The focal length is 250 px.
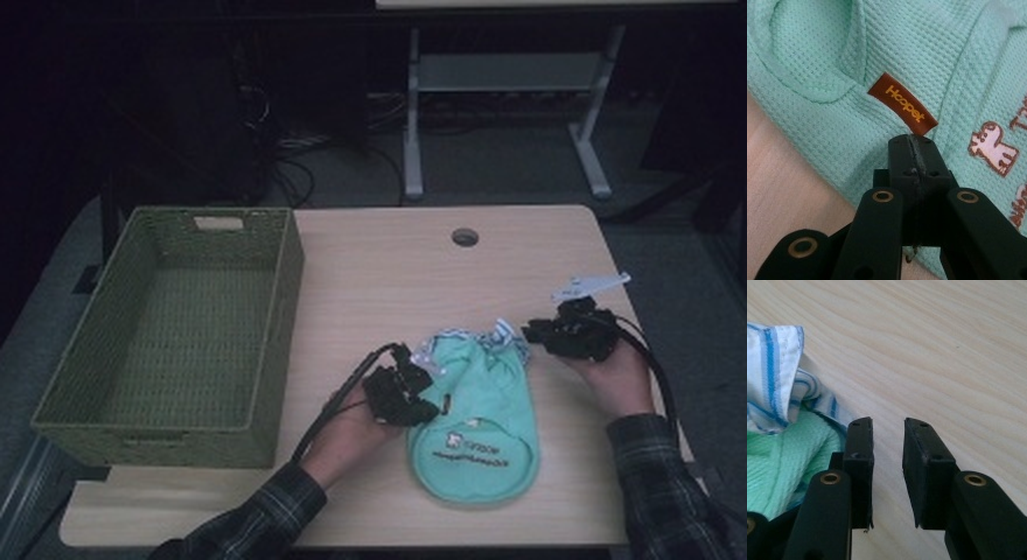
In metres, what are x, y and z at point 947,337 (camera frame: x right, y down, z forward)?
(0.045, -0.063, 0.198)

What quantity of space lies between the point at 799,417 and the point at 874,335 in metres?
0.096

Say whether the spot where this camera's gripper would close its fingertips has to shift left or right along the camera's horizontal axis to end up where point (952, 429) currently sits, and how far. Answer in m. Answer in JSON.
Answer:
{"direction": "right", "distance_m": 0.042}

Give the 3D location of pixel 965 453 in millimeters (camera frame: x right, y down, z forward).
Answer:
(46, 19, 154)

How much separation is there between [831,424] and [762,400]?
5.2 cm

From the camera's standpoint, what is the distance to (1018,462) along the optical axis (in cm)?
15.3

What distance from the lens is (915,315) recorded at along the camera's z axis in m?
0.208

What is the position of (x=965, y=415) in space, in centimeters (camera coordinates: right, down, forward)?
(4.9, -0.3, 16.6)

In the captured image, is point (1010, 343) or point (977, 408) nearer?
point (977, 408)

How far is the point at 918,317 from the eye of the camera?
0.679ft

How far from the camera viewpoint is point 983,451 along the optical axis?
15.5 centimetres

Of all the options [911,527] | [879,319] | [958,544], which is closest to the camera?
[958,544]

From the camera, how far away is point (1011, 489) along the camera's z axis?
0.145 m

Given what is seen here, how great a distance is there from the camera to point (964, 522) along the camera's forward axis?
64 millimetres

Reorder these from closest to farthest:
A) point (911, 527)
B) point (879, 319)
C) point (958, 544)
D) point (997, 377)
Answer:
1. point (958, 544)
2. point (911, 527)
3. point (997, 377)
4. point (879, 319)

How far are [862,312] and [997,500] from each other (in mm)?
183

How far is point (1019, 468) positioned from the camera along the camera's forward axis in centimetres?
15.1

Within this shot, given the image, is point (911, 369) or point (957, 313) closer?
point (911, 369)

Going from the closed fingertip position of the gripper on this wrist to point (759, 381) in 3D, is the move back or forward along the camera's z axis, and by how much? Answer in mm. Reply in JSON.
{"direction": "back", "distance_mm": 23}

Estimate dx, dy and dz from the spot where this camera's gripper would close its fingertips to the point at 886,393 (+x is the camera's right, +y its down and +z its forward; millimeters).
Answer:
(2, -24, 57)

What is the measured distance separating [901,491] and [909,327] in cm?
12.8

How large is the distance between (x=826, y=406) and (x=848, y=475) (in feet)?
0.245

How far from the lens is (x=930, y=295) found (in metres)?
0.221

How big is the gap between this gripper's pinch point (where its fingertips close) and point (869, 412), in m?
0.051

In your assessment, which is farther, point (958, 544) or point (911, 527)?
point (911, 527)

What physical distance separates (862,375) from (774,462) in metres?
0.085

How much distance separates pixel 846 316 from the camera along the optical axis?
0.664ft
